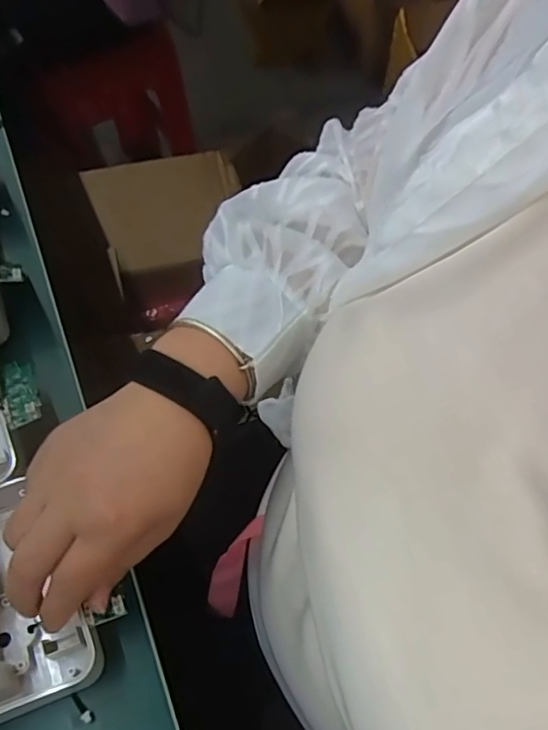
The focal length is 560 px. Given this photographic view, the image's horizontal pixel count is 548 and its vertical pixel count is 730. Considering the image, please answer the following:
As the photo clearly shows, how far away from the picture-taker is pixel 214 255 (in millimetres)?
381

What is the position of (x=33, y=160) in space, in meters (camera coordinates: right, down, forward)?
(-0.595, -0.494, 1.438)

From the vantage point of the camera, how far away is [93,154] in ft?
5.10

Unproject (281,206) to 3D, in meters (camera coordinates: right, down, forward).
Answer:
(0.003, -0.097, 0.374)

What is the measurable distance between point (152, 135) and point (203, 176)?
666 mm

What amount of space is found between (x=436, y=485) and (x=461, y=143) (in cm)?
13.1

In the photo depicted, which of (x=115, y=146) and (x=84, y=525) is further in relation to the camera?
(x=115, y=146)

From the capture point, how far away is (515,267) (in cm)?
20.9

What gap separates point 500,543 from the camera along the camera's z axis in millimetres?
198

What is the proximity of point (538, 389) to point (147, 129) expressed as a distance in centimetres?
158.1

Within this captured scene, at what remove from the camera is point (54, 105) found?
52.97 inches

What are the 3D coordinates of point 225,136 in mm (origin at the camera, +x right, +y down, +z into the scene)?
(-144, -632, 1703)

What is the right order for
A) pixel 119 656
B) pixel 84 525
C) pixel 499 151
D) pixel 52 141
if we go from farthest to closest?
pixel 52 141 > pixel 119 656 > pixel 84 525 > pixel 499 151

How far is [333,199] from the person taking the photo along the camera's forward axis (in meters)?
0.37

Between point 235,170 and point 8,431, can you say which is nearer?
point 8,431

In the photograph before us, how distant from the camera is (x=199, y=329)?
1.085 feet

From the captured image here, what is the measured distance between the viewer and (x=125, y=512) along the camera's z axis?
266 mm

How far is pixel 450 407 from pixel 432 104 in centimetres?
15.3

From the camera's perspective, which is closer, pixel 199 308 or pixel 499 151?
pixel 499 151

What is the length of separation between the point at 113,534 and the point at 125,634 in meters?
0.11

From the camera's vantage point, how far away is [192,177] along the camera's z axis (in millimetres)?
1034

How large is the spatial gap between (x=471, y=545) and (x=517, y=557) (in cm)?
1.9

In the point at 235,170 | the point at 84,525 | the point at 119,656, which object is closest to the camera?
the point at 84,525
